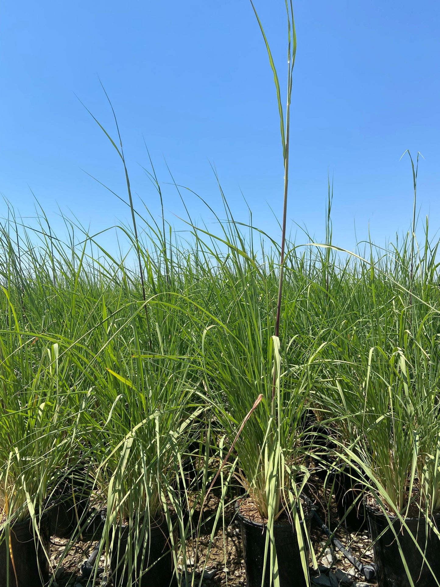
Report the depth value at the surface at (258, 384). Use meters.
Approximately 0.918 m
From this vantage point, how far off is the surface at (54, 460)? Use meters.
Approximately 1.008 m
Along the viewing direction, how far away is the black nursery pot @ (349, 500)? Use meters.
Approximately 1.177 m
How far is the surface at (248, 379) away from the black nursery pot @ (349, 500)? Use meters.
Approximately 0.504 m
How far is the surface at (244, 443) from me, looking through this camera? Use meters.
Approximately 0.966 m
